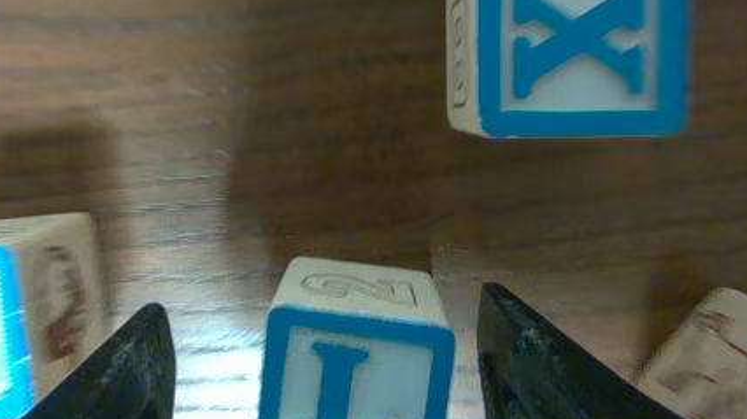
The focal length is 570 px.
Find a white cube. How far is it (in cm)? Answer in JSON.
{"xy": [358, 355], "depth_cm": 8.8}
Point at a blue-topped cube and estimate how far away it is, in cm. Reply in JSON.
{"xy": [569, 48], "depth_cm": 8.5}
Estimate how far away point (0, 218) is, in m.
0.126
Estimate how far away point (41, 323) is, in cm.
10.0
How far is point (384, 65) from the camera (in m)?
0.117
